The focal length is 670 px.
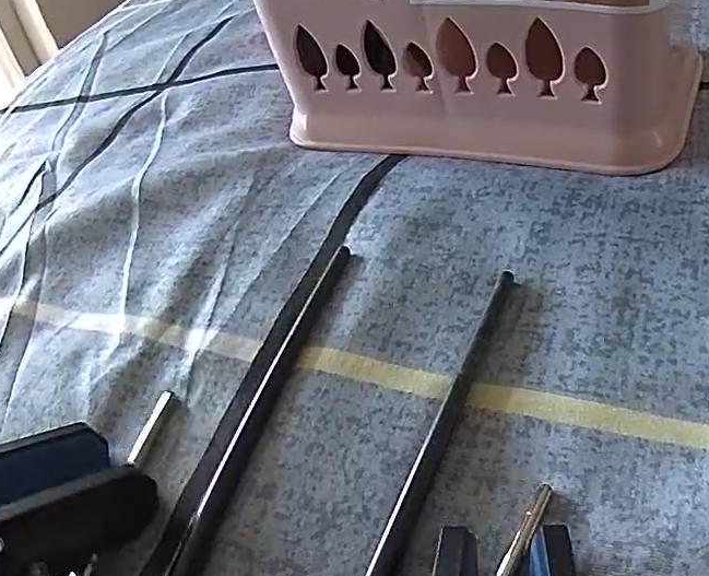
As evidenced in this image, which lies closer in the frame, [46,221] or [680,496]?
[680,496]

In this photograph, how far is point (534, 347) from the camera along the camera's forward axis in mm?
154

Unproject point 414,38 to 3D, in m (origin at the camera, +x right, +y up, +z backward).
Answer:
(0.016, 0.079, -0.203)

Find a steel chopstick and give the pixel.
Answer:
(516, 550)

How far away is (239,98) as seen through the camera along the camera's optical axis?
11.77 inches

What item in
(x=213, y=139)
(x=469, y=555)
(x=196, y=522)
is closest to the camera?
(x=469, y=555)

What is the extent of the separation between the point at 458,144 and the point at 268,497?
0.133 meters

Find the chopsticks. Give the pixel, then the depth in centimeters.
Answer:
(262, 402), 16.5 centimeters

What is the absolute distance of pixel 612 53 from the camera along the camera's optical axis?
0.567 ft

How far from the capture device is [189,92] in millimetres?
321

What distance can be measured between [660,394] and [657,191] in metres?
0.073

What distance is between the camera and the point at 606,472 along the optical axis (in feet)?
0.410

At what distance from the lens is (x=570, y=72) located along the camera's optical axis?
186 millimetres

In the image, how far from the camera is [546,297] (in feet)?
0.536

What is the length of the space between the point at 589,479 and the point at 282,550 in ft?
0.218

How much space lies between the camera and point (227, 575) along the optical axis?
5.32 inches

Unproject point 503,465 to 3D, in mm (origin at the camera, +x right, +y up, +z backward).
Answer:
(30, -37, -134)

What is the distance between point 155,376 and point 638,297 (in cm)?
13.2

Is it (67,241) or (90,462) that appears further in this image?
(67,241)
